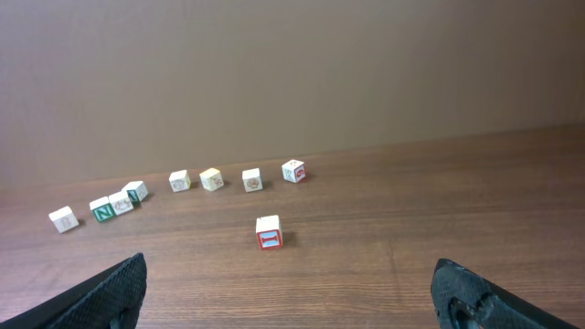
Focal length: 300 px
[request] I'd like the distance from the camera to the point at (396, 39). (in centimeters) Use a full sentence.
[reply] The distance from the camera to the point at (396, 39) is 51.6 cm.
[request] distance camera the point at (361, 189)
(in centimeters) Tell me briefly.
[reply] The camera depth at the point at (361, 189) is 47.1 cm.
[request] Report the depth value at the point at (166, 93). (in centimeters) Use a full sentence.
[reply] In this image, the depth of the point at (166, 93) is roughly 59.0 cm.
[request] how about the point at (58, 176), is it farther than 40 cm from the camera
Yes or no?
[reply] Yes
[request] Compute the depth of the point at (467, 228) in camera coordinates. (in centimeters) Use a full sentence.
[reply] Relative to the camera, the point at (467, 228) sits at a depth of 35.7 cm.
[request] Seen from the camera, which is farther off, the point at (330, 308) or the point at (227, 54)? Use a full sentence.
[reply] Out of the point at (330, 308) and the point at (227, 54), the one further from the camera is the point at (227, 54).
